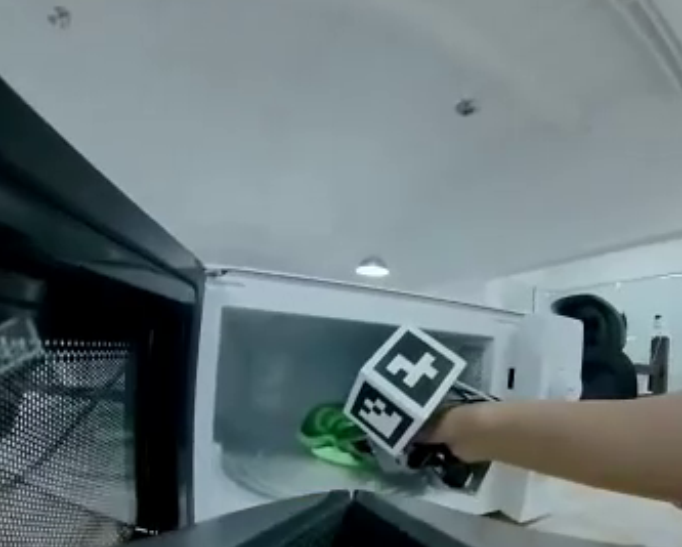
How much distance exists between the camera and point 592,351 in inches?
27.13

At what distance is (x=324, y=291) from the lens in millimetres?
270

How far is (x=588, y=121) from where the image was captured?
8.775 ft

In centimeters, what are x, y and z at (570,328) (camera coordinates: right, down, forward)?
(27.3, 5.6, 31.4)

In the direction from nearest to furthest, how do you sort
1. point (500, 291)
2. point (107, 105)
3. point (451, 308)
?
point (451, 308) < point (107, 105) < point (500, 291)

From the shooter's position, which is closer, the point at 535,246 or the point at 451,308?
the point at 451,308

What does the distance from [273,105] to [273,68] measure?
16.17 inches

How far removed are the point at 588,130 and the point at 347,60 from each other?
8.544ft

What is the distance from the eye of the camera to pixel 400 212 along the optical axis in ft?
13.903

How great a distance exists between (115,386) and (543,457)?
0.931 ft

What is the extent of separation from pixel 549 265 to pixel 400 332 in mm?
4160

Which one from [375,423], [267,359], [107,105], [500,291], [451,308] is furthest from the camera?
[500,291]

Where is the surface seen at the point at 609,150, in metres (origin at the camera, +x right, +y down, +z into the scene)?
(2.757, -1.419, 2.623)

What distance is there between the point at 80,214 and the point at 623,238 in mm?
3781

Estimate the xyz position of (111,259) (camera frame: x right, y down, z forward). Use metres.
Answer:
(-0.093, -0.009, 0.112)

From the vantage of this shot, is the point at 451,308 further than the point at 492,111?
No

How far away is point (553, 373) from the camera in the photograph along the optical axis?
0.948 feet

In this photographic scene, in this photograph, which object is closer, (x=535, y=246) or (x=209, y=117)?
(x=209, y=117)

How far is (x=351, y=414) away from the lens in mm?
256

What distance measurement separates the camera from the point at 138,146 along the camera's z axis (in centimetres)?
326.6

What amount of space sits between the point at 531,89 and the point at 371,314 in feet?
11.200

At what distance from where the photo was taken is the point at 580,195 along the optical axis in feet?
9.709

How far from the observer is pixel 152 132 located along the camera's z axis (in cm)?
315.8
